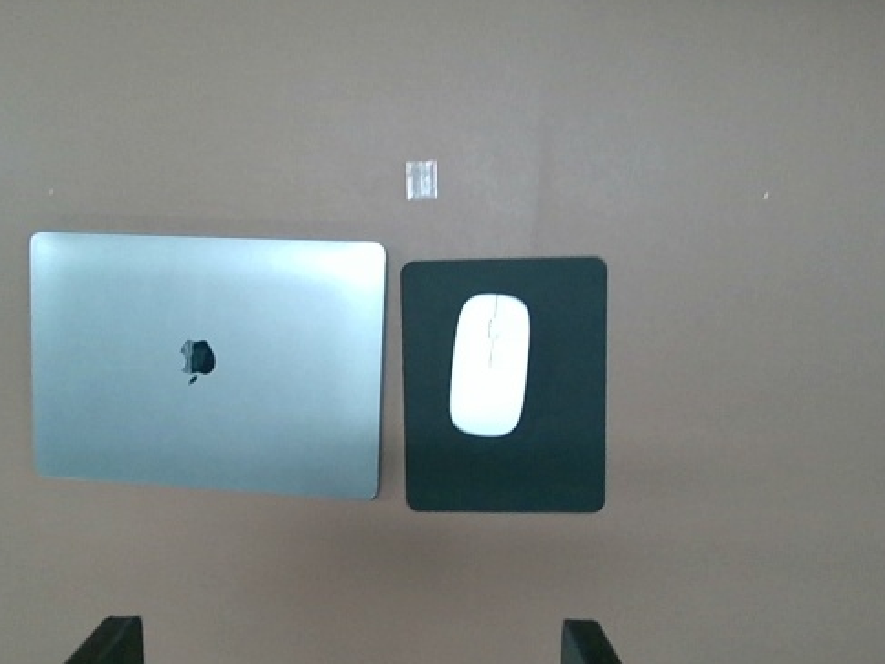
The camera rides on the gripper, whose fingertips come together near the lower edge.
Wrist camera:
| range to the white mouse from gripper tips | 42.3 cm |
